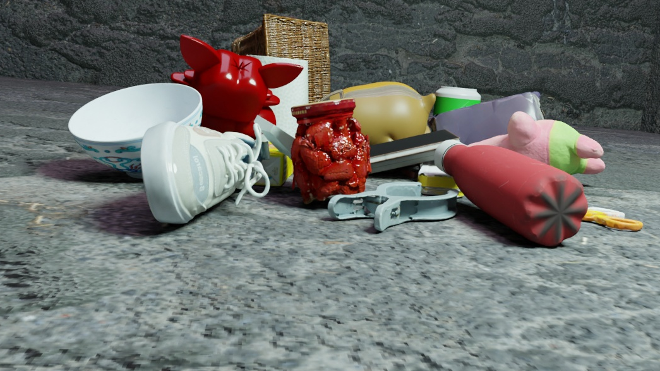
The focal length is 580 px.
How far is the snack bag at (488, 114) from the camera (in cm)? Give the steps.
Edges: (433, 127), (540, 99)
Real size ≈ 19.5 cm
Size in pixels = √((540 - 433)² + (127 - 99)²) = 111 px
Distance = focal length · real size / size in pixels = 580 · 19.5 / 111 = 101.9 cm
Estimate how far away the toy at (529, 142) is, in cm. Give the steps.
Edges: (487, 138), (602, 171)
Real size ≈ 19.5 cm
Size in pixels = √((602 - 487)² + (171 - 138)²) = 120 px
Distance = focal length · real size / size in pixels = 580 · 19.5 / 120 = 94.2 cm
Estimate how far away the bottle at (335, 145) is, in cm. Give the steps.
Edges: (324, 101), (324, 200)
Real size ≈ 10.9 cm
Size in pixels = 200 - 101 = 99 px
Distance = focal length · real size / size in pixels = 580 · 10.9 / 99 = 63.9 cm
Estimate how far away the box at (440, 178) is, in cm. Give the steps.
Edges: (417, 180), (464, 195)
Real size ≈ 7.1 cm
Size in pixels = √((464 - 417)² + (195 - 180)²) = 49 px
Distance = focal length · real size / size in pixels = 580 · 7.1 / 49 = 84.0 cm
